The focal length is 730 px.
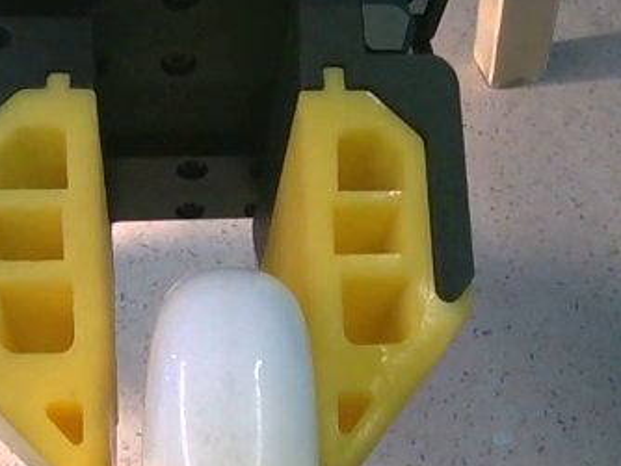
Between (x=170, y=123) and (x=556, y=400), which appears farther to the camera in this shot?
(x=556, y=400)

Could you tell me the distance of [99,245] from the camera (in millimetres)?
103

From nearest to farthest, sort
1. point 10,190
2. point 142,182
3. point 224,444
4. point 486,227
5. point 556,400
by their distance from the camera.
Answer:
1. point 224,444
2. point 10,190
3. point 142,182
4. point 556,400
5. point 486,227

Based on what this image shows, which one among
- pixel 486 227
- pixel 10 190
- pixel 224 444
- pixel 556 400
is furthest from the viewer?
pixel 486 227

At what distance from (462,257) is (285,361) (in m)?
0.04

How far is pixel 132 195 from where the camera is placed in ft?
0.51

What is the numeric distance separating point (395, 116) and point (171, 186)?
5.8cm

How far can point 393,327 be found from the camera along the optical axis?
0.11 m

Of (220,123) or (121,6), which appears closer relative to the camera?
(121,6)

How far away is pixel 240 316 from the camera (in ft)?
0.27

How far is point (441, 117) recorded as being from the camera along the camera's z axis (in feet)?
0.39

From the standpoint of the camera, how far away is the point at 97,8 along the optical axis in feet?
0.39

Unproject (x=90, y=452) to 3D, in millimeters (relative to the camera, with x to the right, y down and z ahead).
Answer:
(-29, 29, 93)

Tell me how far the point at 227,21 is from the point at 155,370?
69 millimetres

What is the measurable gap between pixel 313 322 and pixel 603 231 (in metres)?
0.40

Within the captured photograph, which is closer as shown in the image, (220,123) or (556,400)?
(220,123)

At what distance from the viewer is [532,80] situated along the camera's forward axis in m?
0.55

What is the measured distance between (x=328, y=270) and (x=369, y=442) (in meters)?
0.03

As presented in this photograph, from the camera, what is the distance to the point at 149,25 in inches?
4.87

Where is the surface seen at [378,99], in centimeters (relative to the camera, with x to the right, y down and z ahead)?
(1.0, -2.1, 11.8)

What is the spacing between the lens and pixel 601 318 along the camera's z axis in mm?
425

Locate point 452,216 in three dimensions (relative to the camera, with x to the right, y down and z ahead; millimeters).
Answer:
(21, -2, 114)

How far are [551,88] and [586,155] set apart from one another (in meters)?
0.07
